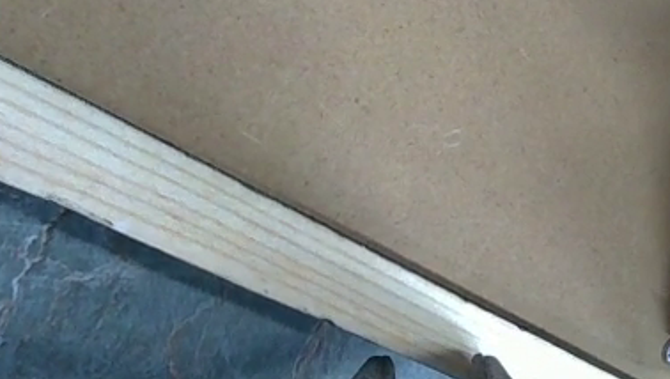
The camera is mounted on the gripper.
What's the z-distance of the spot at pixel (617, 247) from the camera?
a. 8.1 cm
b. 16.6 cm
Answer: b
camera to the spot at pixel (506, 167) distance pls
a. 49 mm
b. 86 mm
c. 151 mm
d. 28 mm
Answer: c
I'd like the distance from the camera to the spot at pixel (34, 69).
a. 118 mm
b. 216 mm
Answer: a
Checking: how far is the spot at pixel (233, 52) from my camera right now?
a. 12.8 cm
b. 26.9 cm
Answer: a
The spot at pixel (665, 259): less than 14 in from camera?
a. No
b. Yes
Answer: b
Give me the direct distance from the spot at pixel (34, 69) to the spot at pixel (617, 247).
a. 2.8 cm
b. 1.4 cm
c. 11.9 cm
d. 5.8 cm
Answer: c
